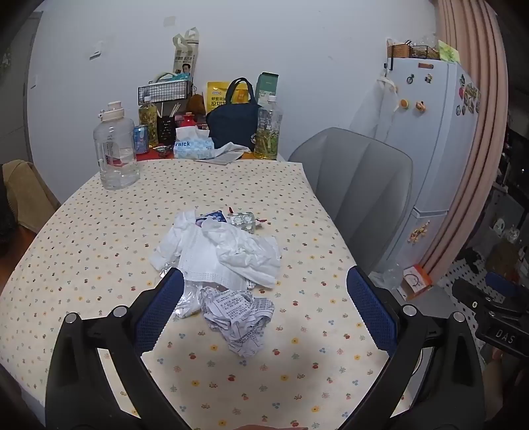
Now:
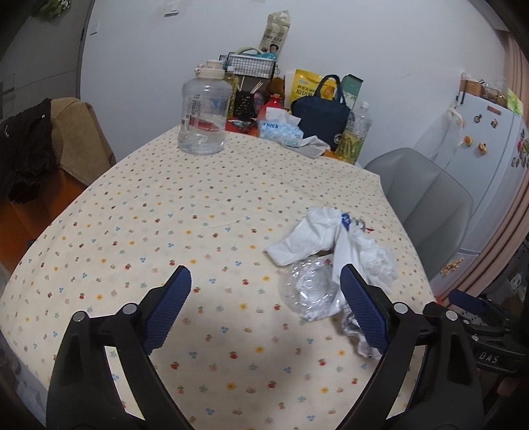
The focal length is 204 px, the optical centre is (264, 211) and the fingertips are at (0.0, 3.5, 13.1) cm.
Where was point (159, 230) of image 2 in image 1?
[80, 258]
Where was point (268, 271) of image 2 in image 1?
[152, 278]
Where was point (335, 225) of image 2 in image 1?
[190, 225]
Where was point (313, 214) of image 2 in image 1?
[177, 220]
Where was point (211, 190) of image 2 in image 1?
[120, 218]
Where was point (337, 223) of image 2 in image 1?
[192, 223]
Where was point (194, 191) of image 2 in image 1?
[107, 222]
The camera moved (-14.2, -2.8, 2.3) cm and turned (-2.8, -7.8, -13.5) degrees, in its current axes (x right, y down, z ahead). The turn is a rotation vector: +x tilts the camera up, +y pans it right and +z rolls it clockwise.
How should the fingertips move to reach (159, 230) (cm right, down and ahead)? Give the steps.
In image 1: (80, 258)
Lens distortion: too large to triangulate
Depth ≈ 24.9 cm
Right of the camera ≈ -14.2 cm
Down from the camera ≈ 2.5 cm
Offset = (right, down, depth) - fingertips = (-14.2, 2.5, 24.9) - (0.0, 3.5, 13.1) = (-14.2, -1.0, 11.8) cm
Between the fingers? no
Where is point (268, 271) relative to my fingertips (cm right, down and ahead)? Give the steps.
In image 1: (152, 278)
Lens distortion: too large to triangulate
Depth ≈ 24.0 cm
Right of the camera ≈ 0.6 cm
Down from the camera ≈ 7.3 cm
Offset = (right, down, depth) - fingertips = (0.6, 7.3, 24.0) - (0.0, 3.5, 13.1) = (0.6, 3.8, 10.9) cm
Between the fingers? no
